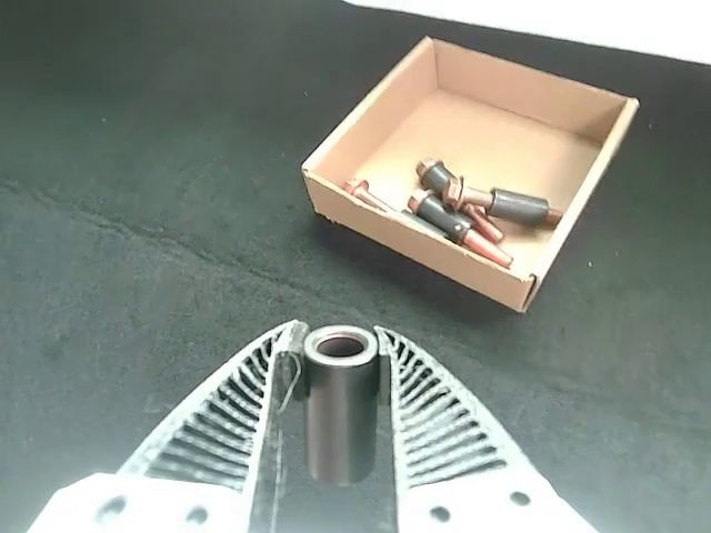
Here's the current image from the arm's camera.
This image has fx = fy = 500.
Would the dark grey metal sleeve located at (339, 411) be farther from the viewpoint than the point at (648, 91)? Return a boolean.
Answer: false
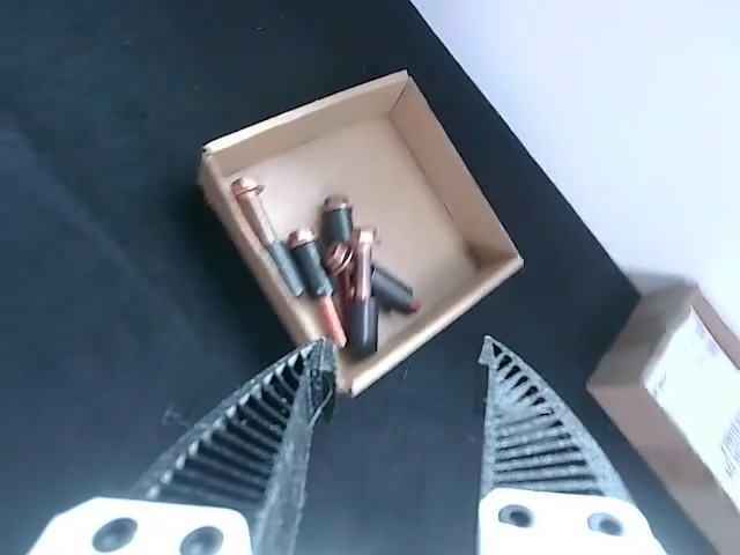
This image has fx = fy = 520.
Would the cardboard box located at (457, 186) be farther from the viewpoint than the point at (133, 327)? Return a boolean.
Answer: true
